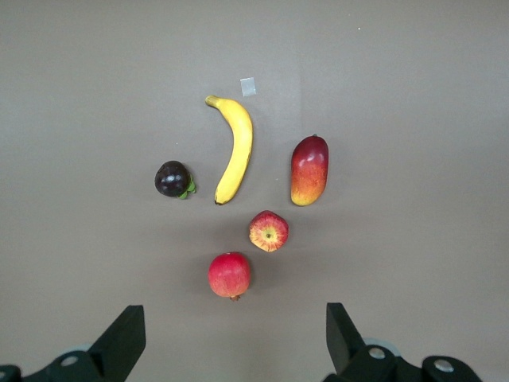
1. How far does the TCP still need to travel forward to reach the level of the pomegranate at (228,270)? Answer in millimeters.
The pomegranate at (228,270): 364 millimeters.
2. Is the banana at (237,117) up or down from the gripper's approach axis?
For pointing at the banana at (237,117), the required vertical shift in the end effector's frame is up.
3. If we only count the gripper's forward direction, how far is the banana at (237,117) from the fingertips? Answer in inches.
14.5 inches.
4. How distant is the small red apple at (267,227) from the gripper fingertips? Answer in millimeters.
I estimate 358 millimeters.
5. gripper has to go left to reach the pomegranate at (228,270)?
yes
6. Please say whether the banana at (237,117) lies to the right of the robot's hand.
no
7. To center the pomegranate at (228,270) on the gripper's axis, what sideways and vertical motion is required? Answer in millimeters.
It's 40 millimeters to the left and 101 millimeters down in the gripper's frame.
